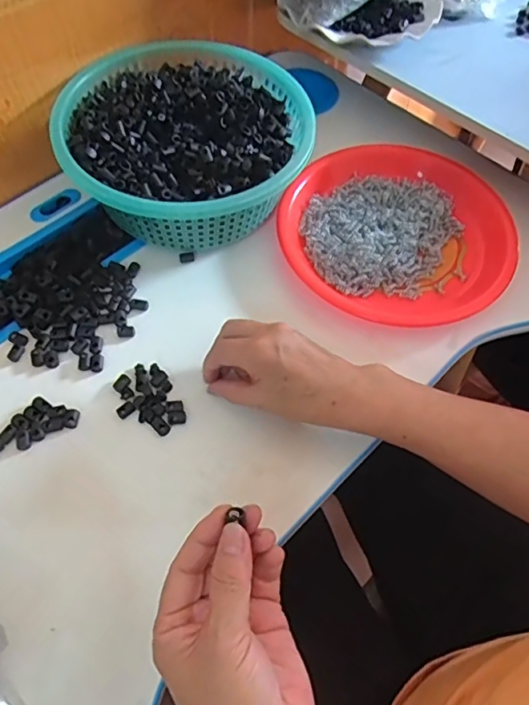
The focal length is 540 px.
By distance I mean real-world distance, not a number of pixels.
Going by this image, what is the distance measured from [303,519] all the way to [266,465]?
0.05 metres

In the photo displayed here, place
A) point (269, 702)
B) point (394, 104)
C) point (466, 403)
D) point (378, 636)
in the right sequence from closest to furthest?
point (269, 702) → point (466, 403) → point (378, 636) → point (394, 104)

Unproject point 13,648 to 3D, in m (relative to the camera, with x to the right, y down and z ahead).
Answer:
(-0.169, 0.199, 0.361)

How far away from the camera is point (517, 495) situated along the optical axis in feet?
1.23

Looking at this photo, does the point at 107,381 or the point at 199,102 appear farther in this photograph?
the point at 199,102

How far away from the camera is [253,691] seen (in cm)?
25.3

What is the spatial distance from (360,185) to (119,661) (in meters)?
0.49

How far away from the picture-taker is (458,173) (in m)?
0.58

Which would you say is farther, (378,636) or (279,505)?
(378,636)

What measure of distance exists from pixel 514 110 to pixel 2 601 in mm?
680

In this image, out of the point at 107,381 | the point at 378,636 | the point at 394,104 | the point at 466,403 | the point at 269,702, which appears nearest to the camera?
the point at 269,702

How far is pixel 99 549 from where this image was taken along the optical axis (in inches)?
15.82

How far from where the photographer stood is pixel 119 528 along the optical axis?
409 millimetres

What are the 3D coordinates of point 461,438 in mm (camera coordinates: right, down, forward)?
(137, 60, 375)

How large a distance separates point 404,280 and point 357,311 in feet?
0.22

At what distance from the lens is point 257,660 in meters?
0.27

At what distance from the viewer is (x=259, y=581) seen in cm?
31.2

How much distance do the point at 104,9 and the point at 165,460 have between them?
44.6 centimetres

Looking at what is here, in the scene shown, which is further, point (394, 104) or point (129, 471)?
point (394, 104)

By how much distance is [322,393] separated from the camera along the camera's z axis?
0.39m

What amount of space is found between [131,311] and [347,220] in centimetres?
23.1

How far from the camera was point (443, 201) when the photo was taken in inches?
22.13

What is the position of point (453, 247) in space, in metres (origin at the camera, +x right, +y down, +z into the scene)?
(0.190, -0.106, 0.543)
